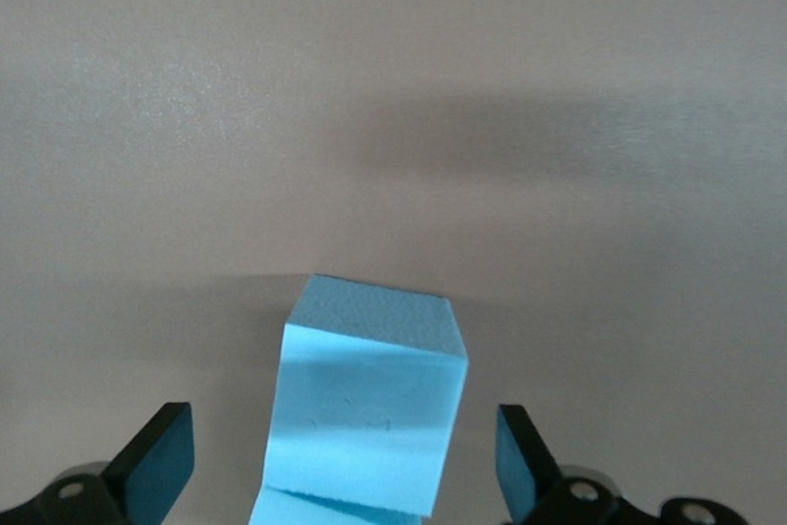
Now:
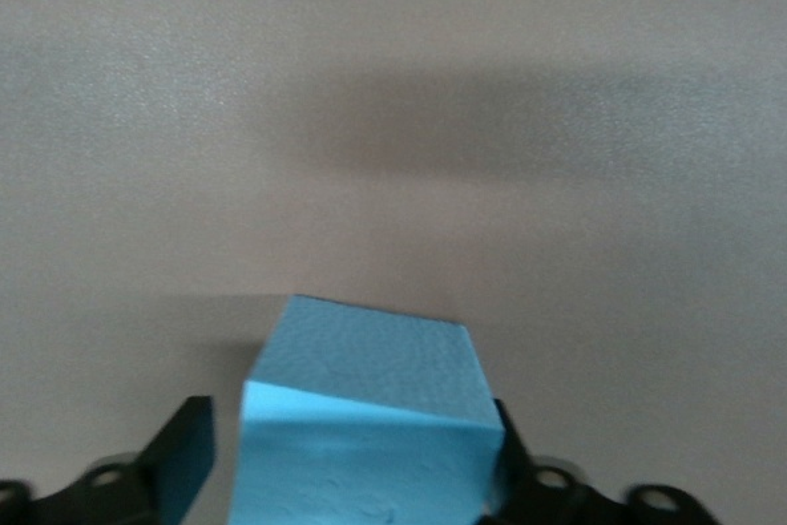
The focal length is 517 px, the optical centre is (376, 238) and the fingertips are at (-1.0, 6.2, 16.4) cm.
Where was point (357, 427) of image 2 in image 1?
[362, 357]
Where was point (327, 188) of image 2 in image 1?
[339, 190]
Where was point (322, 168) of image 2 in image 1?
[336, 174]
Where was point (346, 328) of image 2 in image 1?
[355, 297]
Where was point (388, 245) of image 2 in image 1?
[388, 235]
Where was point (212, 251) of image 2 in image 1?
[249, 241]
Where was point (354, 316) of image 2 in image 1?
[361, 290]
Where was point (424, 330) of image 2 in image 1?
[415, 300]
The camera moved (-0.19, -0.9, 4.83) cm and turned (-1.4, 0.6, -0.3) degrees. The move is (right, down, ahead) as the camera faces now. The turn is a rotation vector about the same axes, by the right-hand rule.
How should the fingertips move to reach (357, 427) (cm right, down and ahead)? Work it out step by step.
Match in image 1: (362, 357)
Lens distortion: small
With the camera's turn undone = (362, 357) rotated by (1.4, -0.6, 0.3) degrees = (356, 344)
Parallax in y = 344 − 427 = -83 px
Pixels from centre = 344 − 238 = 106 px
Depth = (focal length × move down − pixels from centre × move ahead) ÷ parallax = (517 × (-0.9) − 106 × 4.83) ÷ (-83) = (-465.3 − 511.98) ÷ (-83) = -977.28 ÷ (-83) = 11.8 cm
Right of the camera = (x − centre x) × depth ÷ focal length = (357 − 376) × 11.8 ÷ 517 = -0.4 cm
Down from the camera = (y − centre y) × depth ÷ focal length = (427 − 238) × 11.8 ÷ 517 = 4.3 cm
From the fingertips = (right, down, depth) − fingertips = (-0.4, 4.3, 11.8) − (-1.0, 6.2, 16.4) = (0.6, -1.9, -4.6) cm
Would the fingertips close on that exact spot? no
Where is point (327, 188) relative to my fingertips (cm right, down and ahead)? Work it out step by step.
Match in image 1: (339, 190)
Lens distortion: small
With the camera's turn undone = (339, 190) rotated by (1.4, -0.6, 0.3) degrees = (334, 177)
Parallax in y = 177 − 188 = -11 px
Pixels from centre = 177 − 238 = -61 px
Depth = (focal length × move down − pixels from centre × move ahead) ÷ parallax = (517 × (-0.9) − (-61) × 4.83) ÷ (-11) = (-465.3 − (-294.63)) ÷ (-11) = -170.67 ÷ (-11) = 15.5 cm
Right of the camera = (x − centre x) × depth ÷ focal length = (327 − 376) × 15.5 ÷ 517 = -1.5 cm
Down from the camera = (y − centre y) × depth ÷ focal length = (188 − 238) × 15.5 ÷ 517 = -1.5 cm
From the fingertips = (right, down, depth) − fingertips = (-1.5, -1.5, 15.5) − (-1.0, 6.2, 16.4) = (-0.5, -7.7, -0.9) cm
Would the fingertips close on that exact spot? no
